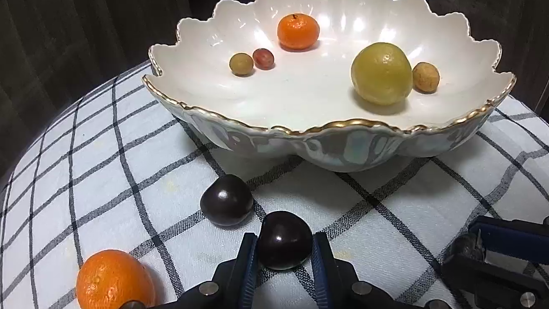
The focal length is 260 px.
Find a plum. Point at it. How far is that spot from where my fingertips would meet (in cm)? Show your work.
Where the fingertips would meet: pixel (282, 241), depth ≈ 13.1 cm
Plum: pixel (284, 240), depth ≈ 11.3 cm
Ahead = object depth − fingertip depth = 11.3 − 13.1 = -1.8 cm
Right of the fingertips ≈ 0.1 cm
Down from the fingertips ≈ -0.6 cm
Distance = √(ahead² + right² + down²) = √((-1.8)² + 0.1² + (-0.6)²) = 1.9 cm
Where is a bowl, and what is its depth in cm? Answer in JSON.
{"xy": [329, 137], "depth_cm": 9.1}
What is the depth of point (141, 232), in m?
0.142
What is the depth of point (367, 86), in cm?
16.4
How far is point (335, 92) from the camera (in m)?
0.203
